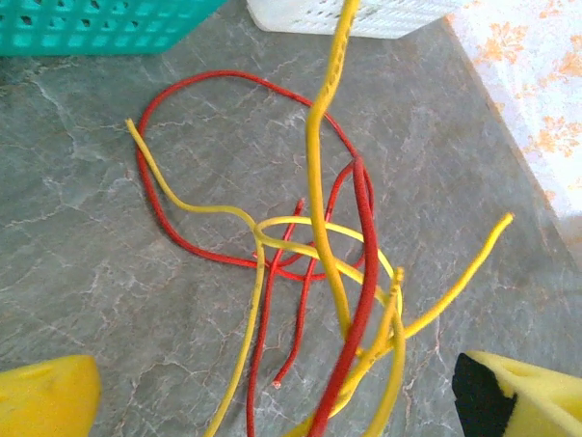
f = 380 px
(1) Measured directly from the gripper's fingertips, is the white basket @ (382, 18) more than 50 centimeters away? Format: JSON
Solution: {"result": false}
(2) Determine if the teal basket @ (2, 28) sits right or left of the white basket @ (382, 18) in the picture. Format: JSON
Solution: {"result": "left"}
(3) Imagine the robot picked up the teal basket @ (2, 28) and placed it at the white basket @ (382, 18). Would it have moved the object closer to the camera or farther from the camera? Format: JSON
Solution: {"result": "farther"}
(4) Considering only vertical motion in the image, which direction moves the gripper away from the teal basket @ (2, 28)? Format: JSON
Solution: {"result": "down"}
